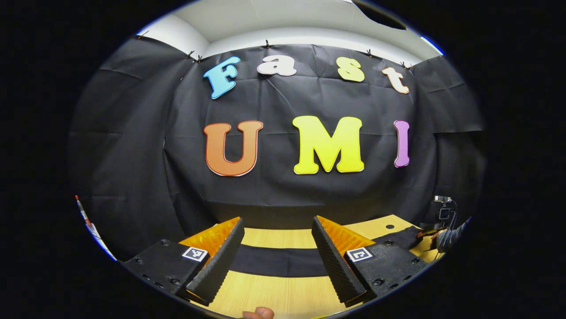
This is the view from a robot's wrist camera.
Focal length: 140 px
[request] Camera-to-point at (376, 179) range, in inches?
[reply] Depth: 22.3 inches.
[request] If I'm looking through this camera, how far away is the point at (288, 193), in inches?
[reply] It's roughly 23.2 inches from the lens.
[request] Is distance camera to the point at (377, 110) smaller than 34 inches?
[reply] yes
[request] So is the point at (241, 111) further from the camera than 50 inches, would you say?
[reply] no
[request] What's the depth to the point at (321, 111), in inches?
[reply] The point at (321, 111) sits about 23.3 inches away.
[request] I need the actual distance from the point at (390, 96) to the point at (288, 193), not the on-screen one. Answer in inches.
[reply] About 33.3 inches, straight-line.
[request] The point at (373, 89) is less than 40 inches from camera, true?
[reply] yes
